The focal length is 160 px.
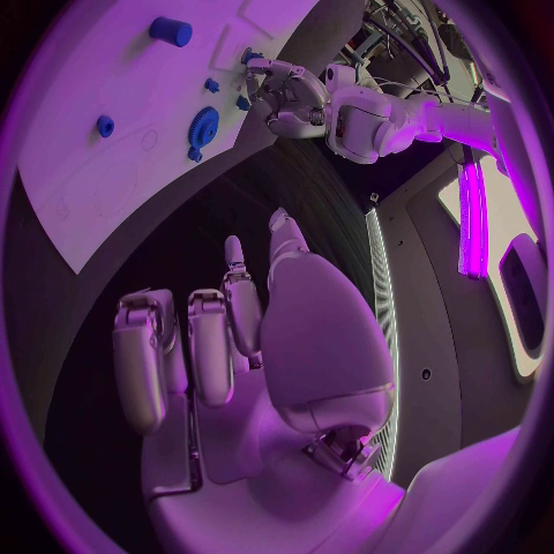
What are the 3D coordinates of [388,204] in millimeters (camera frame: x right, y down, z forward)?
(2035, -1010, 2174)

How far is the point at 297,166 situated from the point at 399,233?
5.108 ft

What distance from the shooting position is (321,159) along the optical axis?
2.099 metres

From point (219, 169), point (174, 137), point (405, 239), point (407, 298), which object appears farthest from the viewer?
point (405, 239)

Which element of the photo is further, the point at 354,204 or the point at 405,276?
the point at 354,204

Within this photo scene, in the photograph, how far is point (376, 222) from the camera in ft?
7.316

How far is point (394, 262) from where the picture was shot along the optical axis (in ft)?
5.002

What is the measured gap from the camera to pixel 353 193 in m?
2.518

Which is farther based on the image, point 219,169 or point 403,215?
point 403,215

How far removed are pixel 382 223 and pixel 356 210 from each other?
1.542 ft

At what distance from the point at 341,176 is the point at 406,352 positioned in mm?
2489

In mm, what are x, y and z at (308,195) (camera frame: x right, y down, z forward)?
(307, -548, 1224)

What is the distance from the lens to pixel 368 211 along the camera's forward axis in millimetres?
2580

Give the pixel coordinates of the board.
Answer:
(139,162)

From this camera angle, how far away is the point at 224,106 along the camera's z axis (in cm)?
19.9

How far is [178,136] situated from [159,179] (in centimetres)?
6.1

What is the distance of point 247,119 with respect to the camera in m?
0.308

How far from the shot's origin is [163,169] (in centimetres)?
17.9
